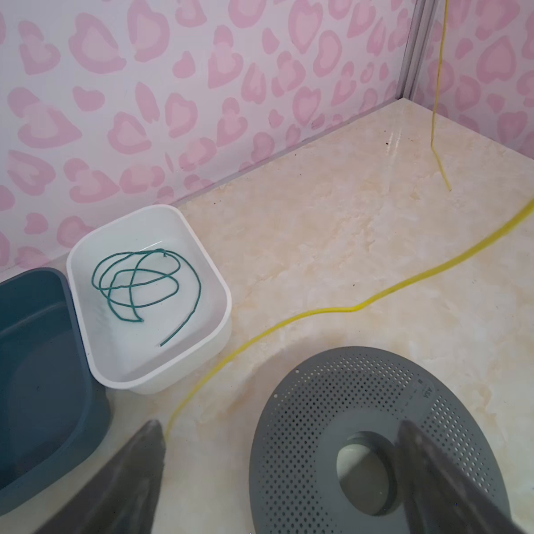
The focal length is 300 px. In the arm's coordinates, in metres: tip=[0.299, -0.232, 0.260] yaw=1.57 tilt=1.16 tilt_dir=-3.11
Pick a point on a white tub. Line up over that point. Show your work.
White tub: pixel (179, 370)
Going straight down, the gripper lands at: (290, 496)
Offset right in the picture ≈ -0.118 m
Offset up in the picture ≈ 0.109 m
Picture right, in the arm's axes = (cos(yaw), sin(yaw)) = (cos(1.57), sin(1.57)) = (0.001, 1.000)
Picture up, in the arm's axes = (-sin(yaw), cos(yaw)) = (-1.000, 0.001)
Move = offset right · picture right + offset up · picture up = -0.118 · (0.001, 1.000) + 0.109 · (-1.000, 0.001) = (-0.109, -0.118) m
Goal = tip + move = (0.299, -0.232) + (-0.109, -0.118) = (0.190, -0.350) m
Length of the move = √((-0.109)² + (-0.118)²) = 0.161 m
Lined up to begin with (within 0.02 m)? 0.161 ≥ 0.02, so no
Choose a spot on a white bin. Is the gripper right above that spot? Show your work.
White bin: pixel (226, 296)
Going straight down, the gripper lands at: (290, 496)
Offset right in the picture ≈ -0.069 m
Offset up in the picture ≈ 0.181 m
Picture right, in the arm's axes = (cos(yaw), sin(yaw)) = (cos(1.57), sin(1.57)) = (0.001, 1.000)
Picture up, in the arm's axes = (-sin(yaw), cos(yaw)) = (-1.000, 0.001)
Move = offset right · picture right + offset up · picture up = -0.069 · (0.001, 1.000) + 0.181 · (-1.000, 0.001) = (-0.181, -0.069) m
Goal = tip + move = (0.299, -0.232) + (-0.181, -0.069) = (0.118, -0.301) m
Length of the move = √((-0.181)² + (-0.069)²) = 0.194 m
Lined up (within 0.02 m)? 0.194 ≥ 0.02, so no
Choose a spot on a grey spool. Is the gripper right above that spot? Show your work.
Grey spool: pixel (438, 397)
Going straight down, the gripper lands at: (290, 496)
Offset right in the picture ≈ 0.136 m
Offset up in the picture ≈ 0.065 m
Picture right, in the arm's axes = (cos(yaw), sin(yaw)) = (cos(1.57), sin(1.57)) = (0.001, 1.000)
Picture up, in the arm's axes = (-sin(yaw), cos(yaw)) = (-1.000, 0.001)
Move = offset right · picture right + offset up · picture up = 0.136 · (0.001, 1.000) + 0.065 · (-1.000, 0.001) = (-0.065, 0.136) m
Goal = tip + move = (0.299, -0.232) + (-0.065, 0.136) = (0.234, -0.096) m
Length of the move = √((-0.065)² + 0.136²) = 0.151 m
Lined up (within 0.02 m)? 0.151 ≥ 0.02, so no
